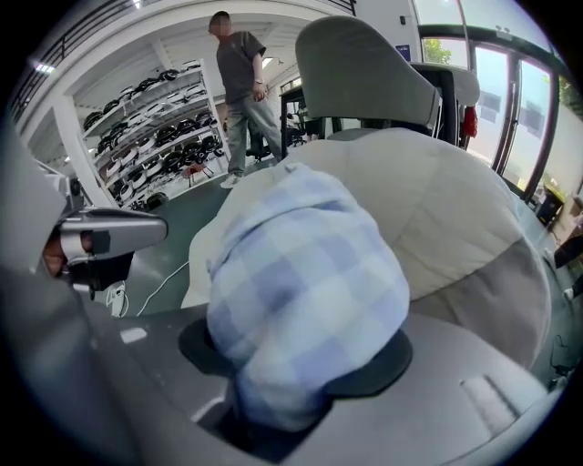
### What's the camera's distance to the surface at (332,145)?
I'd say 36.8 cm.

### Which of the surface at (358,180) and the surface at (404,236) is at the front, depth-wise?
the surface at (404,236)

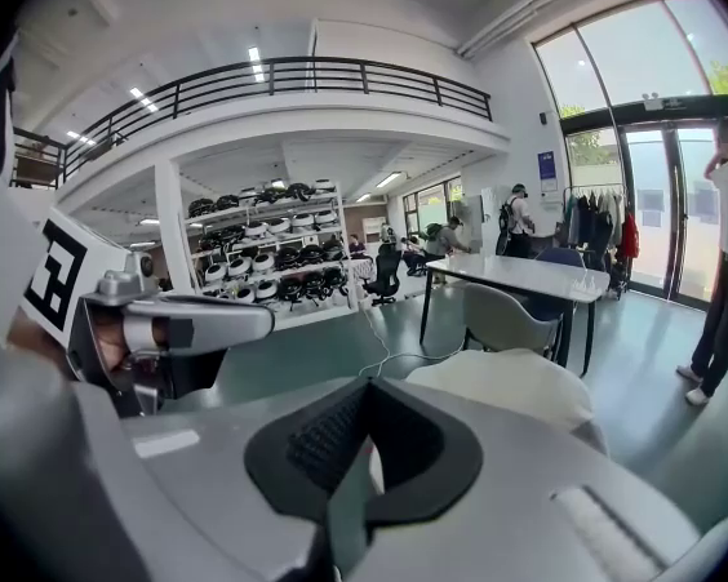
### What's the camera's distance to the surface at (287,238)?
I'd say 215.4 cm.

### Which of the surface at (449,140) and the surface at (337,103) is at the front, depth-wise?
the surface at (337,103)

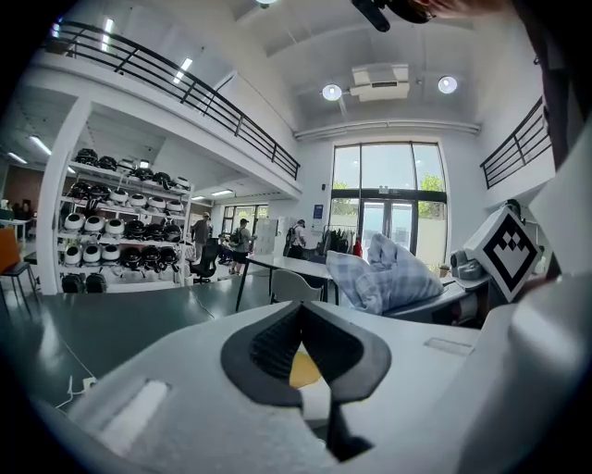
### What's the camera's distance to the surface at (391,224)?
I'd say 352.3 cm.

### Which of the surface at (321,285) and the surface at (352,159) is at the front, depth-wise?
the surface at (321,285)

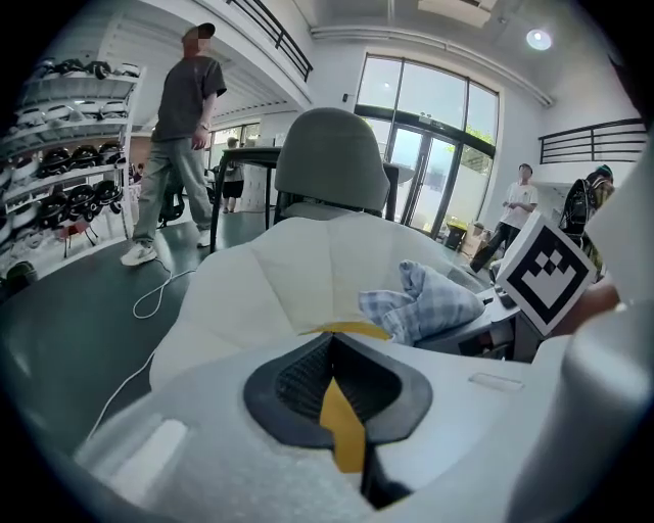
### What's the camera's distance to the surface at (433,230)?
I'd say 326.1 cm.

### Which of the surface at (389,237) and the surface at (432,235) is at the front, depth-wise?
the surface at (389,237)

